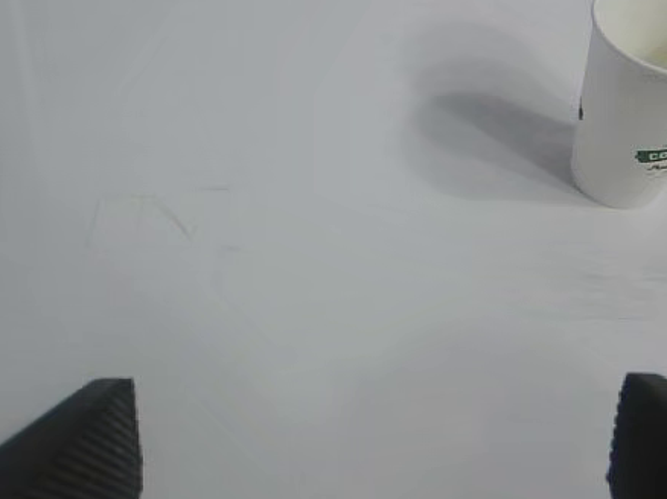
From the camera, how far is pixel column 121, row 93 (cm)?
Depth: 50.4 cm.
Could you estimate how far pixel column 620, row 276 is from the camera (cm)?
About 41.6 cm.
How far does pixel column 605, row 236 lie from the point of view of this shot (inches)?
Pixel column 605, row 236 sits about 17.0 in away.
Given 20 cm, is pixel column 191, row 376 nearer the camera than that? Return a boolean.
False
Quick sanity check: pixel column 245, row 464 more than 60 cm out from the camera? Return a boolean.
False
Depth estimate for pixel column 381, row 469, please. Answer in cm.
Close to 35.4 cm.
